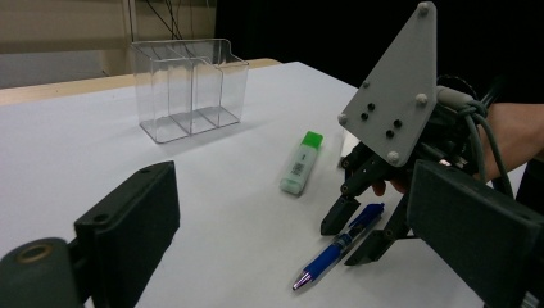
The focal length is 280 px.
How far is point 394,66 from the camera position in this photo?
0.566 feet

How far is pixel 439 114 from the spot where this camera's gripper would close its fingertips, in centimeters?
11.4

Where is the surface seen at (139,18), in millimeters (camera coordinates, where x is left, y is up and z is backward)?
(712, 729, -1484)

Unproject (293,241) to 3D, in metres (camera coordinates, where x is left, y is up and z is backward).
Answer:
(-0.019, -0.078, -0.247)

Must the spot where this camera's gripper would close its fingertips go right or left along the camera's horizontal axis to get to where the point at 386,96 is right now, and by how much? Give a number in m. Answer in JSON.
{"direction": "right", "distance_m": 0.064}

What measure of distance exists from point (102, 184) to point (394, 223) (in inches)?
10.17

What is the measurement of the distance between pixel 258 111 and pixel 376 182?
0.250 meters

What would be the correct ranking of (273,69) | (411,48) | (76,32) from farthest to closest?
(76,32) > (273,69) > (411,48)

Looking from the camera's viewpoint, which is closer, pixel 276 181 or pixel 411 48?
pixel 411 48

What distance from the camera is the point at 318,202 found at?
0.297 m

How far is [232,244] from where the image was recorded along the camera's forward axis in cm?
23.4

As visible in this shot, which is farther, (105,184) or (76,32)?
(76,32)

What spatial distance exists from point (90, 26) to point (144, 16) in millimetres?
267

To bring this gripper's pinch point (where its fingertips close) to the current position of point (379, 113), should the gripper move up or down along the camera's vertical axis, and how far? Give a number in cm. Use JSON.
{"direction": "up", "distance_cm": 3.4}

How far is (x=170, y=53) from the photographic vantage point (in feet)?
1.091

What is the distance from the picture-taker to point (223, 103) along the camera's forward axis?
0.362 metres

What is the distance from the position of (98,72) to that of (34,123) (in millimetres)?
1907

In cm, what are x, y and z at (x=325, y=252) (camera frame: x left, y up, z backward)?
(-4.5, -8.2, -23.2)

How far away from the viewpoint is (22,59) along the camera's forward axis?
59.35 inches

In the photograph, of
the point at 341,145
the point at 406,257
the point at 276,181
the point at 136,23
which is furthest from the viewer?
the point at 136,23

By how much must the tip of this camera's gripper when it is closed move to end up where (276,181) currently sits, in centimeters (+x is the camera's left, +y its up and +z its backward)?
(0.4, -2.3, -19.8)

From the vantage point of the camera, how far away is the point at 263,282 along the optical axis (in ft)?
0.690

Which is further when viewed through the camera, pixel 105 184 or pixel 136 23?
pixel 136 23

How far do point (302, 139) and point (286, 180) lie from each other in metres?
0.118

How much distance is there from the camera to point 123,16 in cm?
145.3

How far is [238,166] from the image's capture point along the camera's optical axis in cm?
32.1

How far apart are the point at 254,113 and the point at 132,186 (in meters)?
0.368
